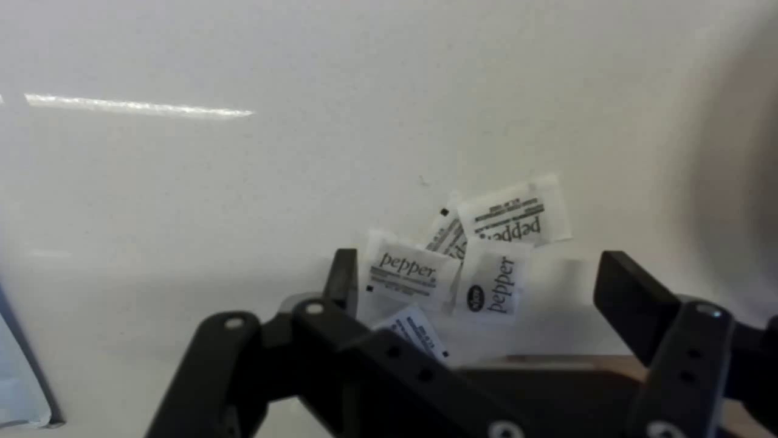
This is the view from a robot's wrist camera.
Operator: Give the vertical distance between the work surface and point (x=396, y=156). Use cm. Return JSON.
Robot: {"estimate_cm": 0.0}
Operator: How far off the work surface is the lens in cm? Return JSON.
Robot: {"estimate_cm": 16.4}
